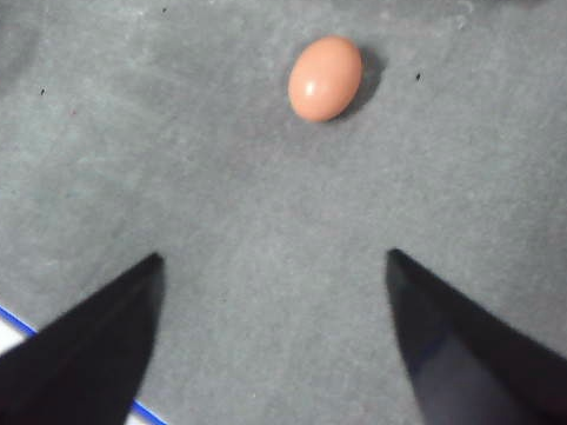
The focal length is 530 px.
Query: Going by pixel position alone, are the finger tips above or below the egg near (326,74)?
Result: below
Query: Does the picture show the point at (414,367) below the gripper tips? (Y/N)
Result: Y
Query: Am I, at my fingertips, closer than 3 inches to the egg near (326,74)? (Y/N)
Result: N
